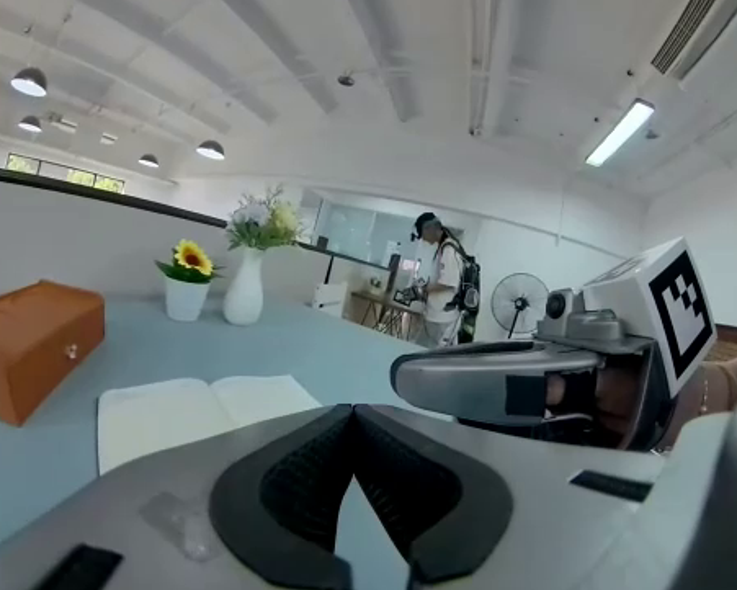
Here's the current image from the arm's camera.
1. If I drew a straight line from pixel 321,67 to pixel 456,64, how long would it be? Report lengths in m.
1.87 m.
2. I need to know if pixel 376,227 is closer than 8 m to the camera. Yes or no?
Yes.
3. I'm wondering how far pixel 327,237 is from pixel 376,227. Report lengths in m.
0.97 m.
